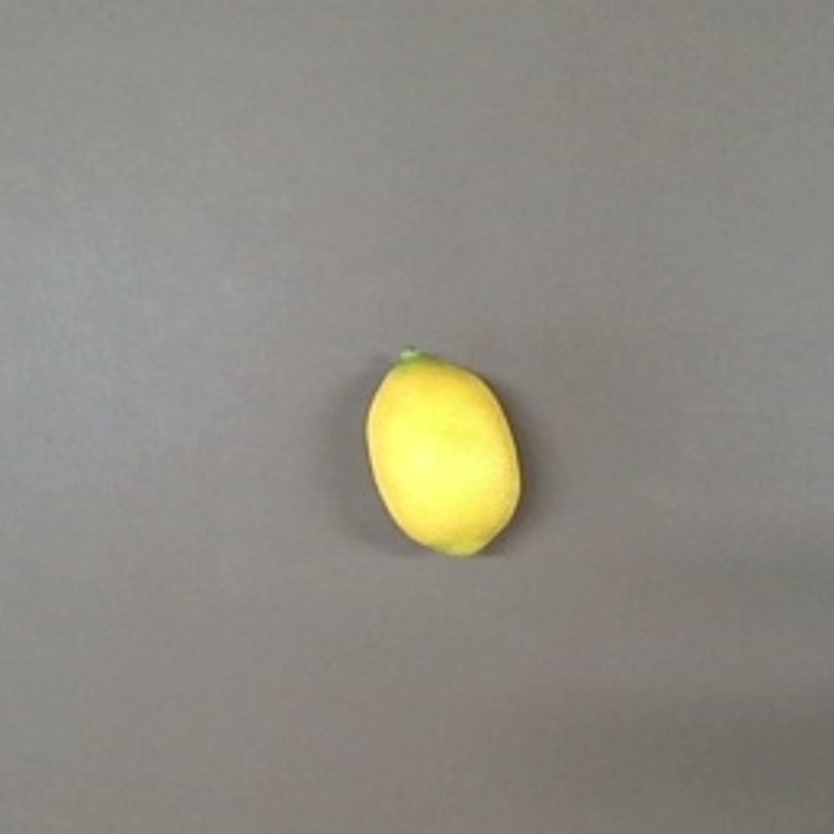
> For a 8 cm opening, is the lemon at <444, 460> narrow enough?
Yes
